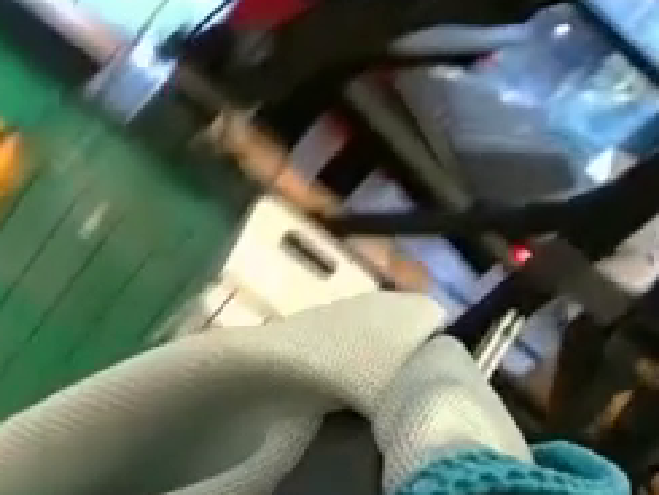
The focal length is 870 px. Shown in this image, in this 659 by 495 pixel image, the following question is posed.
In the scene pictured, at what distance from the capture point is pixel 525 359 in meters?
1.005

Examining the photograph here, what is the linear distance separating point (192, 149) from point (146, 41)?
0.435 feet

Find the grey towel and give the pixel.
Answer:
(186, 442)

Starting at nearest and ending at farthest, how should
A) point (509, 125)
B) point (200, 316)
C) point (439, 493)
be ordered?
1. point (439, 493)
2. point (200, 316)
3. point (509, 125)

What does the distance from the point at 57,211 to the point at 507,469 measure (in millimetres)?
647

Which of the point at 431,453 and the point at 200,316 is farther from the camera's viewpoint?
the point at 200,316

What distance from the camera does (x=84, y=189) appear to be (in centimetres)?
72.6

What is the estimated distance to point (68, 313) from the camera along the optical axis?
619 mm

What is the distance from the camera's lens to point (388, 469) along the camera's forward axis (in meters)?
0.088

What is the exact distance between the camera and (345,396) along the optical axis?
4.04 inches

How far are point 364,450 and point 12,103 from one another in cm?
72.2

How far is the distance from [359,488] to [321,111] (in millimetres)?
1117

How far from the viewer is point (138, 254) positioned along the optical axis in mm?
715

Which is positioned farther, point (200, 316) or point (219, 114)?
point (219, 114)

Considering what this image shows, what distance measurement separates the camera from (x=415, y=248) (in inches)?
42.67

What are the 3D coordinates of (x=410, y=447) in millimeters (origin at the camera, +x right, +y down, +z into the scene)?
(8, 21, 91)

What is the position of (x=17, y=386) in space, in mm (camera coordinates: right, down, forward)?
(-202, 90, 547)

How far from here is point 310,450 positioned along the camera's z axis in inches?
3.56
